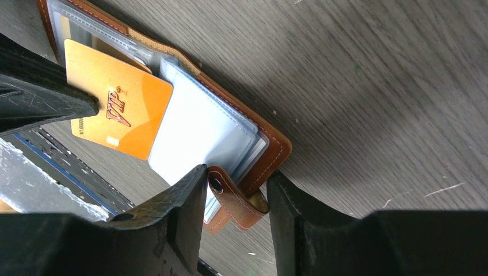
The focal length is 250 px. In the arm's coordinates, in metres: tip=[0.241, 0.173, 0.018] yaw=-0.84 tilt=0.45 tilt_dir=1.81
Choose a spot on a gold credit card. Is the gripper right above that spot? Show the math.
Gold credit card: pixel (133, 93)
Spot straight below the gripper: (236, 171)
Offset right in the image ≈ -0.060 m
Offset up in the image ≈ 0.041 m
Image right, in the arm's axes = (cos(yaw), sin(yaw)) = (cos(-0.84), sin(-0.84)) = (0.667, -0.745)
Image up, in the arm's axes = (-sin(yaw), cos(yaw)) = (0.745, 0.667)
Move = offset right * image right + offset up * image up = -0.060 * (0.667, -0.745) + 0.041 * (0.745, 0.667) = (-0.009, 0.072) m
Goal = tip + move = (0.241, 0.173) + (-0.009, 0.072) = (0.232, 0.245) m
Length of the move = sqrt((-0.009)^2 + 0.072^2) = 0.073 m
Lined up (within 0.02 m)? 0.073 >= 0.02, so no
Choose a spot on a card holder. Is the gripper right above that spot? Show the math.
Card holder: pixel (244, 204)
Spot straight below the gripper: (236, 171)
Offset right in the image ≈ 0.015 m
Offset up in the image ≈ 0.002 m
Image right, in the arm's axes = (cos(yaw), sin(yaw)) = (cos(-0.84), sin(-0.84)) = (0.667, -0.745)
Image up, in the arm's axes = (-sin(yaw), cos(yaw)) = (0.745, 0.667)
Move = offset right * image right + offset up * image up = 0.015 * (0.667, -0.745) + 0.002 * (0.745, 0.667) = (0.011, -0.010) m
Goal = tip + move = (0.241, 0.173) + (0.011, -0.010) = (0.252, 0.163) m
Length of the move = sqrt(0.011^2 + (-0.010)^2) = 0.015 m
Lined up (within 0.02 m)? 0.015 < 0.02, so yes
